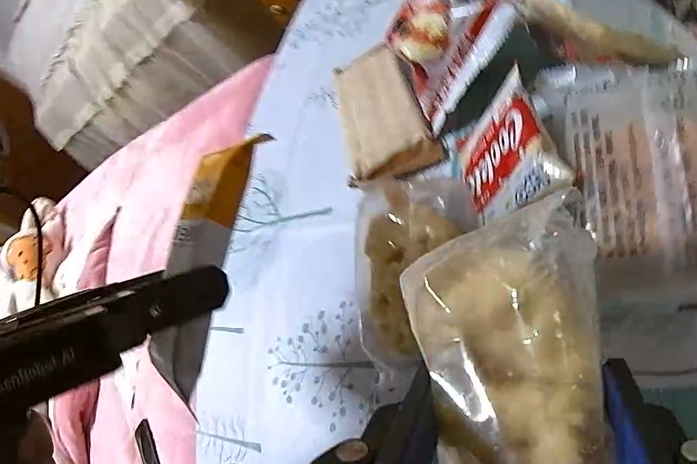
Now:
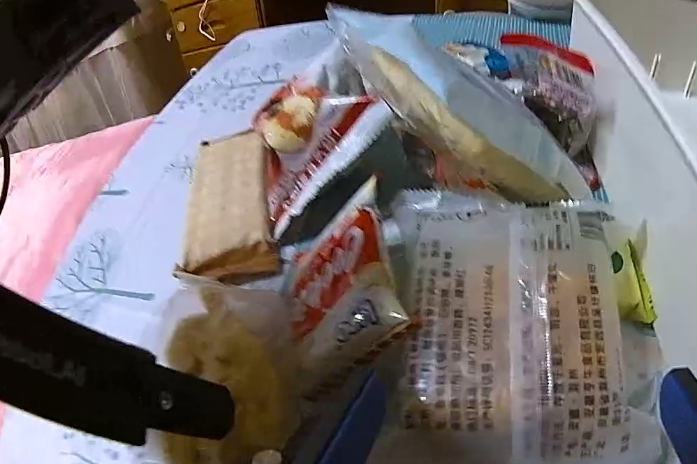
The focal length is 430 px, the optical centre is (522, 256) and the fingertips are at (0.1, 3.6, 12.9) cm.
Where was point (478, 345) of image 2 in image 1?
[630, 188]
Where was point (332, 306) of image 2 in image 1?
[507, 176]
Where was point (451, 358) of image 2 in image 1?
[611, 201]
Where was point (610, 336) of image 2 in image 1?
out of view
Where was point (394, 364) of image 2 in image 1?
[569, 212]
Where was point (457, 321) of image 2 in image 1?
[611, 172]
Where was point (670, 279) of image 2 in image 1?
out of view
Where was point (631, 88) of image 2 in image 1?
out of view
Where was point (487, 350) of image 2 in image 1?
[638, 192]
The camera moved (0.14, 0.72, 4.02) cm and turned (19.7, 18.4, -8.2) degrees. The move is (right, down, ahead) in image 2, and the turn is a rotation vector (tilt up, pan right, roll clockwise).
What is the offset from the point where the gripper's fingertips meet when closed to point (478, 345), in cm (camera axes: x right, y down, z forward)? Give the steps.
In image 1: (630, 188)
Lens distortion: small
Corrected for the turn = (630, 188) rotated by (-19.7, -18.4, 8.2) degrees = (487, 344)
Parallax in x = 487 - 478 = 9 px, too small to triangulate
Depth ≈ 13.7 cm
Right of the camera = (x - centre x) * depth / focal length = (478 - 522) * 13.7 / 430 = -1.4 cm
Down from the camera = (y - centre y) * depth / focal length = (345 - 256) * 13.7 / 430 = 2.8 cm
From the fingertips = (right, down, depth) - fingertips = (-1.4, 2.8, 13.7) - (0.1, 3.6, 12.9) = (-1.5, -0.8, 0.8) cm
Between the fingers? maybe
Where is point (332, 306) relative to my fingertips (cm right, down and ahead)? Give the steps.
In image 1: (507, 176)
Lens distortion: too large to triangulate
Depth ≈ 15.1 cm
Right of the camera ≈ -7.2 cm
Down from the camera ≈ 1.9 cm
From the fingertips = (right, down, depth) - fingertips = (-7.2, 1.9, 15.1) - (0.1, 3.6, 12.9) = (-7.3, -1.7, 2.2) cm
Between the fingers? no
